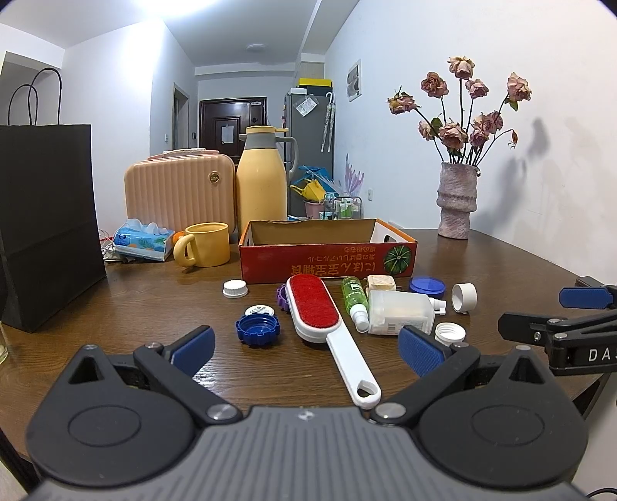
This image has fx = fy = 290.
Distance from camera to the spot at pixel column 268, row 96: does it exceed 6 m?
No.
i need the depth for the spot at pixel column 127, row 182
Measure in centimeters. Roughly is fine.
About 64 cm.
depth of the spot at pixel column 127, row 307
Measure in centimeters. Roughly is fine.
About 40 cm.
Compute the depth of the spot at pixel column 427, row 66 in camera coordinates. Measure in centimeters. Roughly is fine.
About 118 cm.
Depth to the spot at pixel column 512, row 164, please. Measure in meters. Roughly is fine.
About 0.76 m.
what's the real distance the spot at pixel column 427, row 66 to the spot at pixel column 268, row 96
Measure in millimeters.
About 3846 mm.
